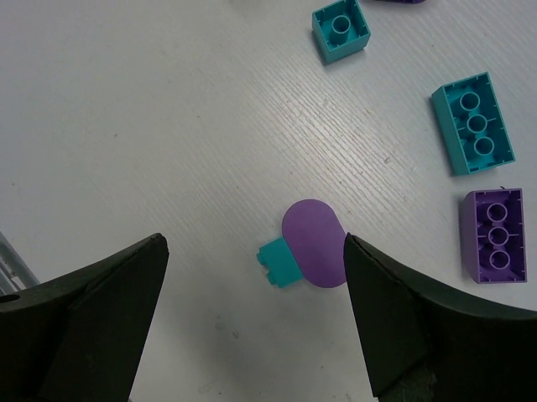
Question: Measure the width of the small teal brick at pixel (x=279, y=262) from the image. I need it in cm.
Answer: 2.0 cm

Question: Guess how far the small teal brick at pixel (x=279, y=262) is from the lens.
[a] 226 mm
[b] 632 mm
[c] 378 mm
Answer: a

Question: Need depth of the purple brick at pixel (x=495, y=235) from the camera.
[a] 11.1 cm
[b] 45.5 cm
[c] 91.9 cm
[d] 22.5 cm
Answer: d

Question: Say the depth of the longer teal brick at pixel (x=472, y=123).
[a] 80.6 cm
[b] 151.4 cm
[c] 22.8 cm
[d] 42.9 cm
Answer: c

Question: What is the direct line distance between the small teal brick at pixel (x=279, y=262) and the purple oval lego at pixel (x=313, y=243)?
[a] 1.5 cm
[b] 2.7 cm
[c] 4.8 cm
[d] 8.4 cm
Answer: b

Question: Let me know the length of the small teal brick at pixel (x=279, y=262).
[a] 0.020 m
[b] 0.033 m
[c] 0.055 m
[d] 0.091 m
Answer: b

